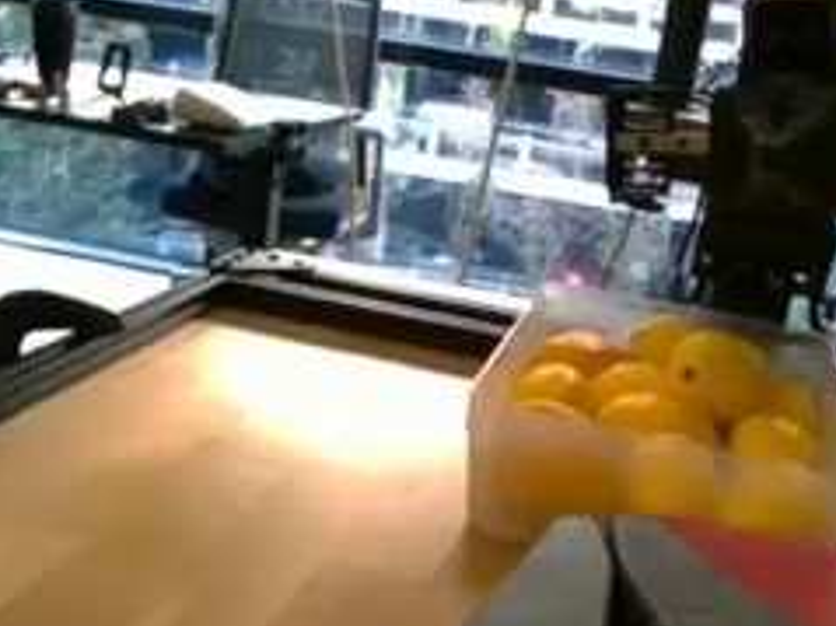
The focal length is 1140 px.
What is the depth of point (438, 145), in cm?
350.3
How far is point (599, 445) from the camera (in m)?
0.51
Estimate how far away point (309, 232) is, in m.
2.70
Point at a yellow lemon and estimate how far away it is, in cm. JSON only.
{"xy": [718, 365], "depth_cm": 61.9}
